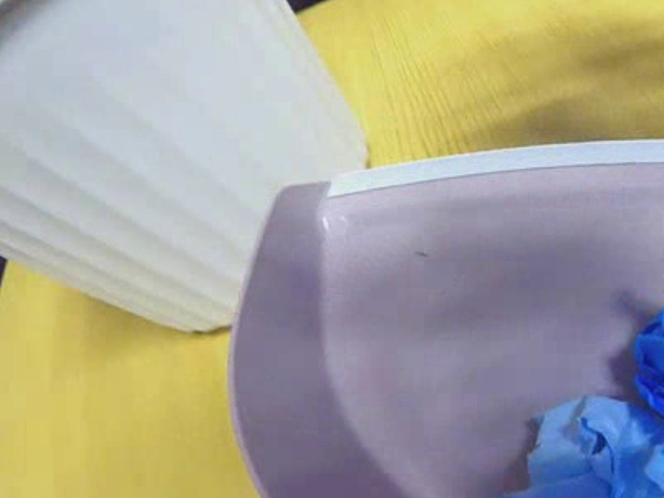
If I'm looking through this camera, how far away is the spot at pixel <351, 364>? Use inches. Approximately 6.3 inches.
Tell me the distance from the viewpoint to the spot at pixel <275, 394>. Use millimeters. It's roughly 148 millimeters from the lens.
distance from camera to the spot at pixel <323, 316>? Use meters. Looks like 0.173 meters.
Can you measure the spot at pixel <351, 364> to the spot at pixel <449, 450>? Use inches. Best guess: 1.7 inches.
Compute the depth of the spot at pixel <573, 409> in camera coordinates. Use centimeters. 12.3 centimeters or so.
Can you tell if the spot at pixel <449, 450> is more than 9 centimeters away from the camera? yes
